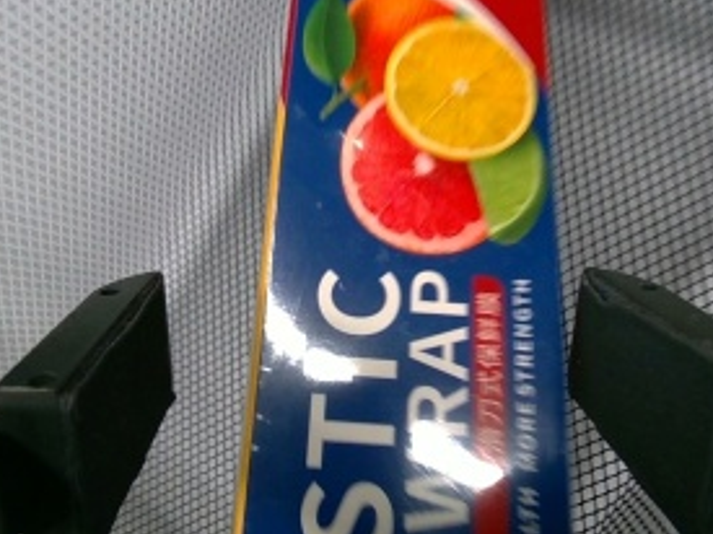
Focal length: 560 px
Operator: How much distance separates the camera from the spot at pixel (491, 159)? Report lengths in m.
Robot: about 0.103 m
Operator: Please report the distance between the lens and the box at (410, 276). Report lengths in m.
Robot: about 0.099 m
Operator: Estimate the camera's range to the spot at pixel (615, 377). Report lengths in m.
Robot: about 0.086 m
